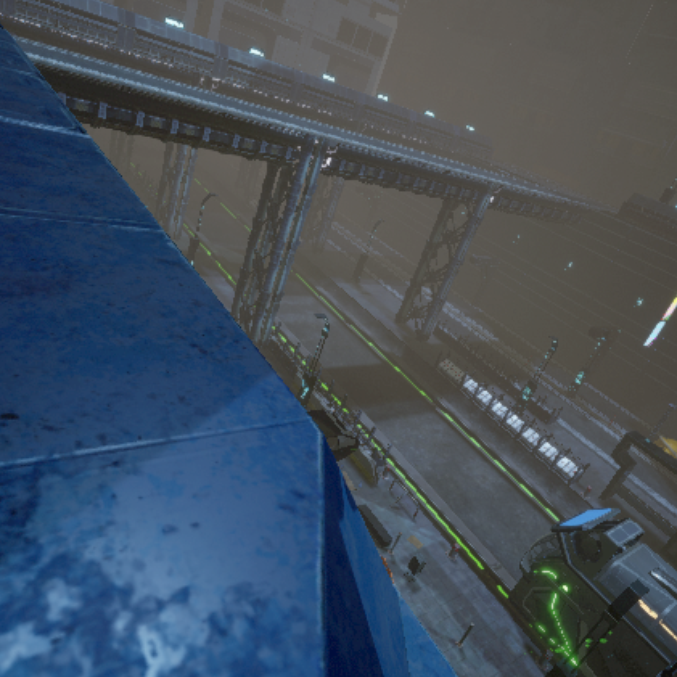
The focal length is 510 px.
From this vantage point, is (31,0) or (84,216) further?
(31,0)

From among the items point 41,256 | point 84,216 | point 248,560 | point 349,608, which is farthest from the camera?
point 84,216

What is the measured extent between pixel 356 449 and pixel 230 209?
37391mm

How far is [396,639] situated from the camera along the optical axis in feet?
4.08

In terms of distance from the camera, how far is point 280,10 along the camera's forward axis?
190 feet

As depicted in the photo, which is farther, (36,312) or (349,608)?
(36,312)

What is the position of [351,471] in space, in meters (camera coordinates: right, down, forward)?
(0.55, 5.81, 22.69)

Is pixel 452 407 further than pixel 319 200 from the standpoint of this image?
No

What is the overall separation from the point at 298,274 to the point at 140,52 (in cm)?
1937

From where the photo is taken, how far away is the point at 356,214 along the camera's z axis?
205ft

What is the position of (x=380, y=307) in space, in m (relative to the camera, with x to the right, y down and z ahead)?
(3.28, -2.45, 40.62)

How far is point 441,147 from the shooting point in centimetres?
5155

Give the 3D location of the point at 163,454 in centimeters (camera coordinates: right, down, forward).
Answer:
(-24, 16, 72)

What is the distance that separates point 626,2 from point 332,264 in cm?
4107

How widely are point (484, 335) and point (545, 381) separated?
6438 millimetres

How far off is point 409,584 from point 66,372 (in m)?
19.9

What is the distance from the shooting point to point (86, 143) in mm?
1953

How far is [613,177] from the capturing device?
52.2 meters

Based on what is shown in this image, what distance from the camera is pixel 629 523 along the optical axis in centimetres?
1753

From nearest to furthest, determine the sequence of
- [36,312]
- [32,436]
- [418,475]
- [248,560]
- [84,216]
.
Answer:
[248,560] < [32,436] < [36,312] < [84,216] < [418,475]

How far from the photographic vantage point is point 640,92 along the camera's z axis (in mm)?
50340

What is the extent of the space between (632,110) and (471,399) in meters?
39.4

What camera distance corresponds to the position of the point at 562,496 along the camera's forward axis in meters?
27.3
